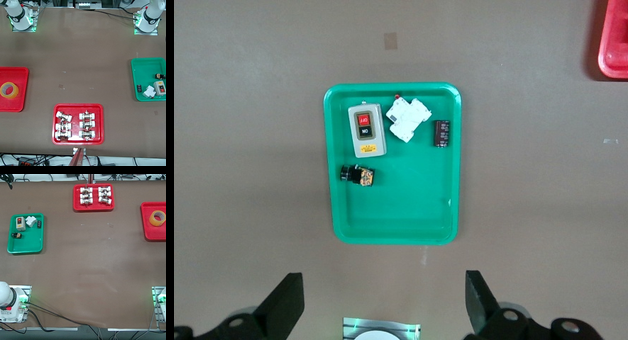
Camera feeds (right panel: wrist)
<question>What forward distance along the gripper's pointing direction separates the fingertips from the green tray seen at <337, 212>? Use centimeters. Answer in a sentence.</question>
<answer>Measured along the approach axis, the fingertips are short of the green tray seen at <337, 212> by 41.0 cm.</answer>
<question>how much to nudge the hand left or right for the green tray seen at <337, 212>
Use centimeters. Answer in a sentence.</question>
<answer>The side-to-side move that centers the gripper on the green tray seen at <337, 212> is 12.9 cm left.</answer>
